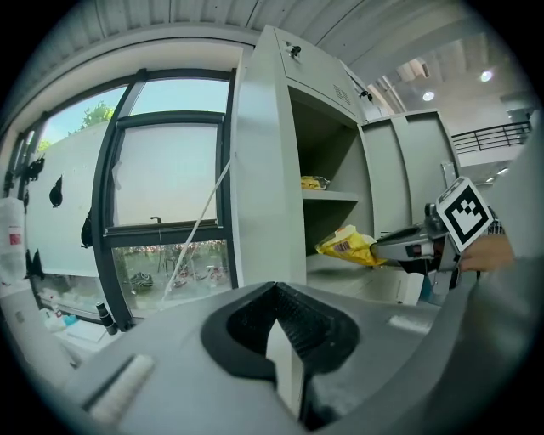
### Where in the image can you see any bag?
(348,245)

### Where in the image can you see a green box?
I can't answer that: there isn't a green box in the photo.

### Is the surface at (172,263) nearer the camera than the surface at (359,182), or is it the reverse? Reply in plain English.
The closer one is the surface at (359,182).

